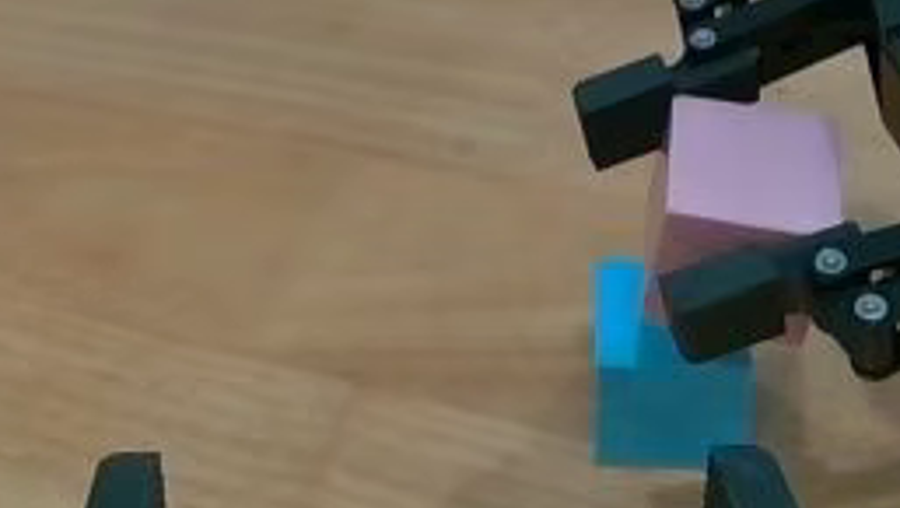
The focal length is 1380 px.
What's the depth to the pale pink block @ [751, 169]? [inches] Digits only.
9.4
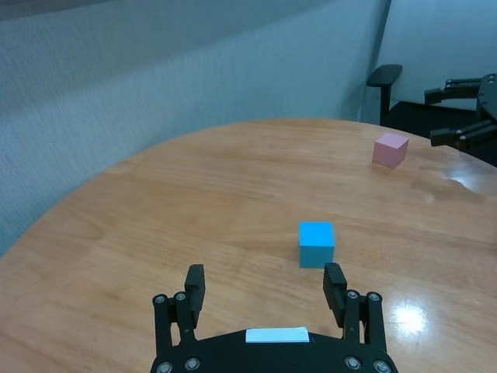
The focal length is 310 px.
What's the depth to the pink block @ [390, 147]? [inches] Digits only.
14.8
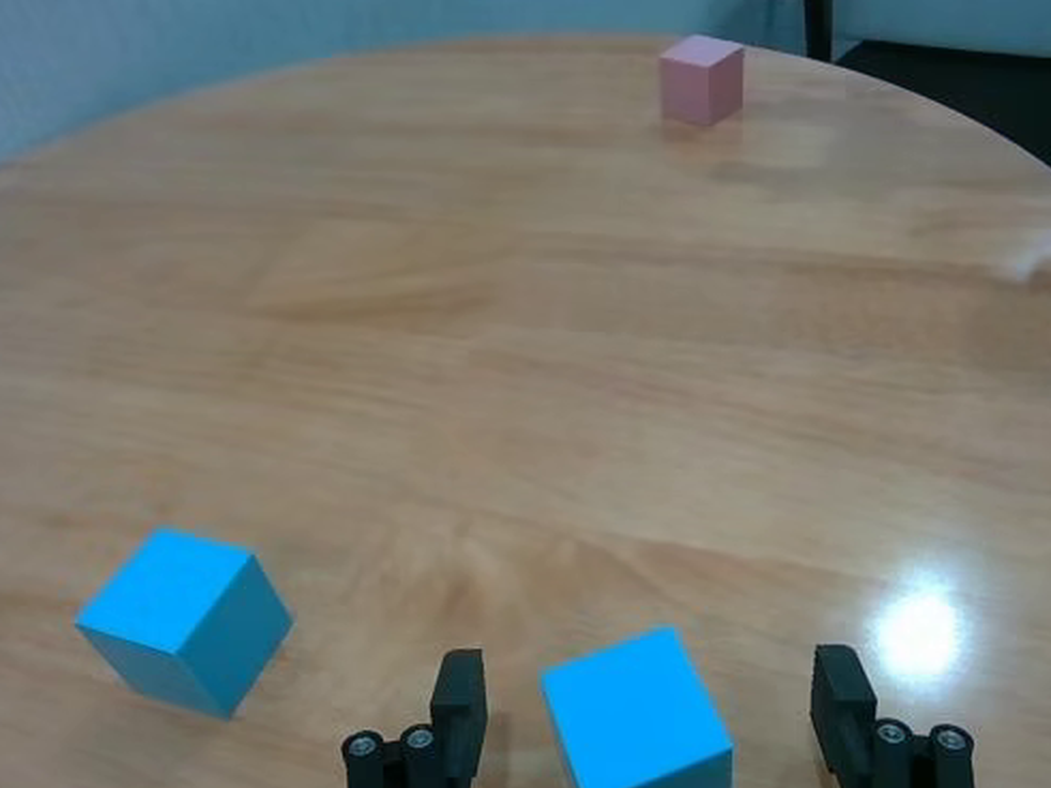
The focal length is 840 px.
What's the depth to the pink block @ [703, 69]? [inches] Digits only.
15.5
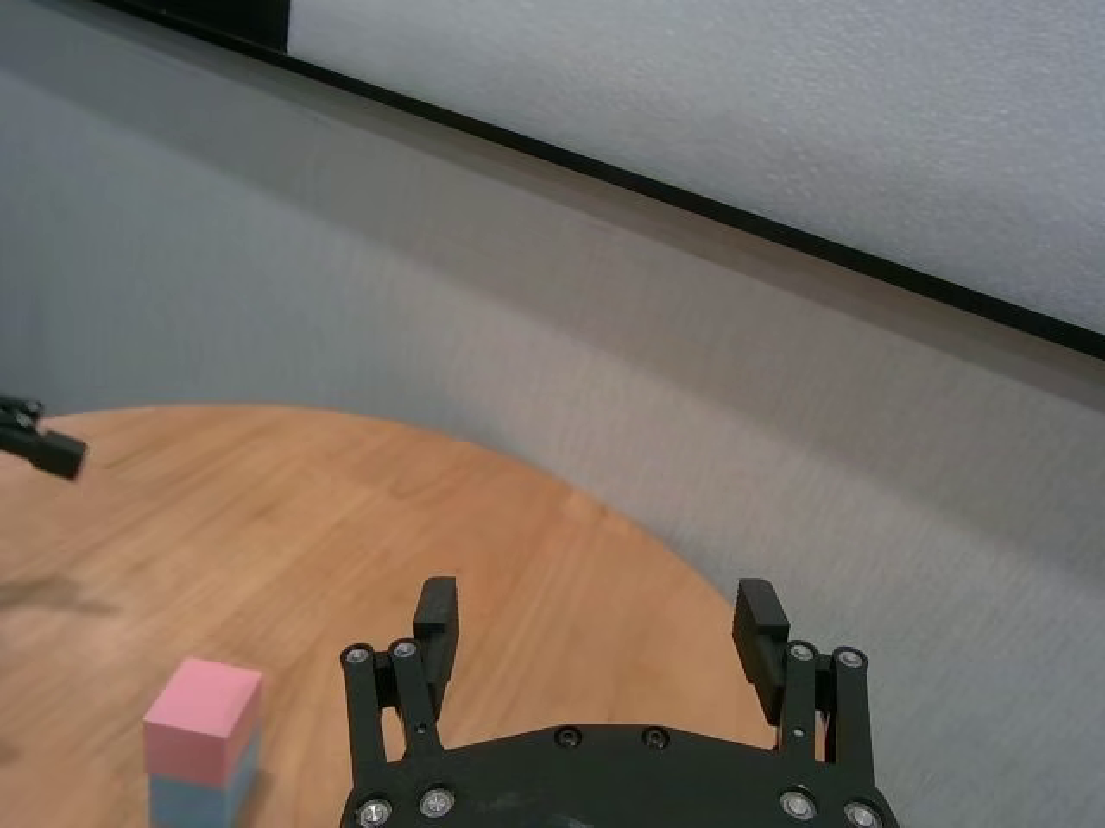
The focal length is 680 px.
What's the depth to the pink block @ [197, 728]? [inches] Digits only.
9.4
